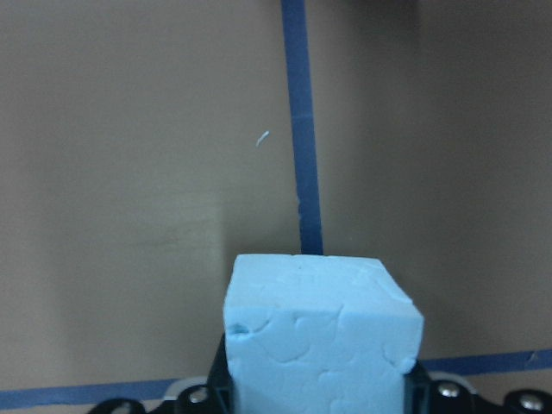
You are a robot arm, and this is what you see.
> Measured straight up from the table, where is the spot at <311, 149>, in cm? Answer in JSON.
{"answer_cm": 0.0}
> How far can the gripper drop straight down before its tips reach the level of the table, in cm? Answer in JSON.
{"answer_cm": 2.4}
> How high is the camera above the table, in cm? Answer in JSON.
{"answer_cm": 17.4}
